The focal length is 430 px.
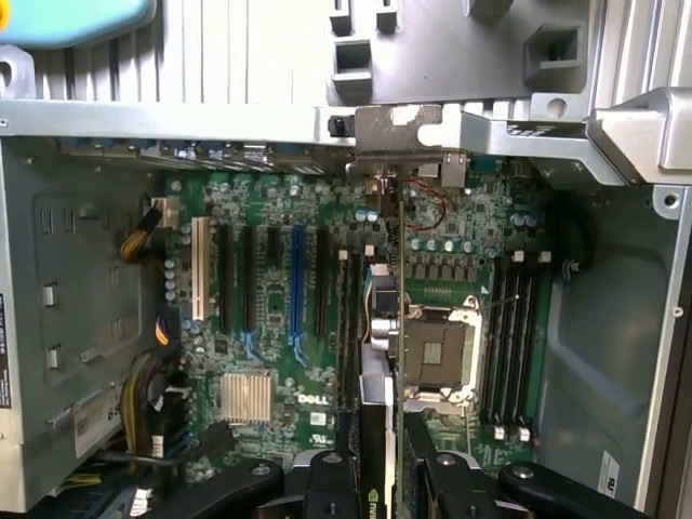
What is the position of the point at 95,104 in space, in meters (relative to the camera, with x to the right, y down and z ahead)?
(-0.117, -0.075, 0.197)

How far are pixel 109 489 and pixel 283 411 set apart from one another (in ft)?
0.485

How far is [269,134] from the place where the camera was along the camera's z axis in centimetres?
19.4

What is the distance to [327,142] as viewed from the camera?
0.194 meters

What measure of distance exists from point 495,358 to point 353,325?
122 mm

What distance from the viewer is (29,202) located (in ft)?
0.744

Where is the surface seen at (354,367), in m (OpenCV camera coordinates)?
(0.008, 0.087, 0.360)

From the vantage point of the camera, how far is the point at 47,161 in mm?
237

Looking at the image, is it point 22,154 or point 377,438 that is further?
point 22,154

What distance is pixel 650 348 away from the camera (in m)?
0.204

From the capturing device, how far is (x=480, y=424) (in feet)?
1.178

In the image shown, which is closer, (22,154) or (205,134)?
(205,134)

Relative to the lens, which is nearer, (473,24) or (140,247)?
(140,247)

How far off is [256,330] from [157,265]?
100 mm

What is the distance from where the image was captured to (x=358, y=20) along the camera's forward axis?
338 mm

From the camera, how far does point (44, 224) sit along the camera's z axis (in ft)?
0.783

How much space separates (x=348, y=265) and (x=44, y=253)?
204mm

